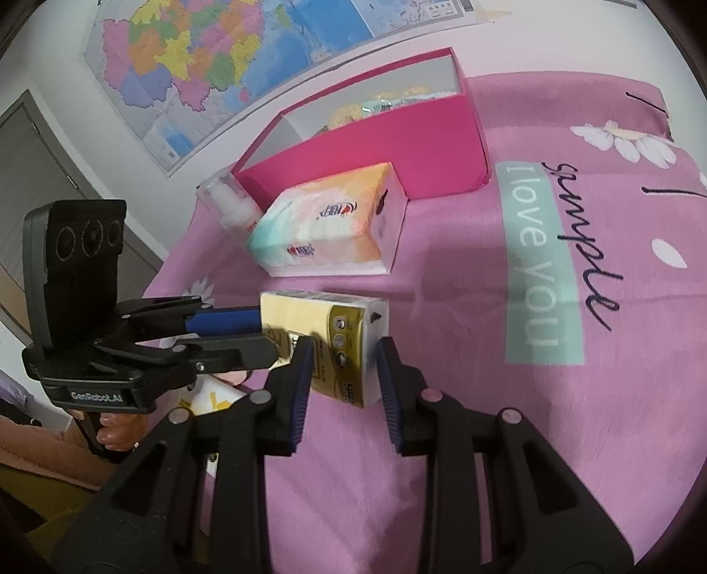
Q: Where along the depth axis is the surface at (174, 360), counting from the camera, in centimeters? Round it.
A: 10cm
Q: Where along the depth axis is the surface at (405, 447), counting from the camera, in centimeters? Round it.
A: 7cm
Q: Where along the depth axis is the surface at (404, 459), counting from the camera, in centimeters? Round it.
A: 12cm
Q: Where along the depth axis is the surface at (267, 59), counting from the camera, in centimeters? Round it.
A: 34cm
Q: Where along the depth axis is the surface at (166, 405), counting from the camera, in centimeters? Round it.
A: 23cm
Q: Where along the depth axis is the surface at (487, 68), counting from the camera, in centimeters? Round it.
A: 25cm
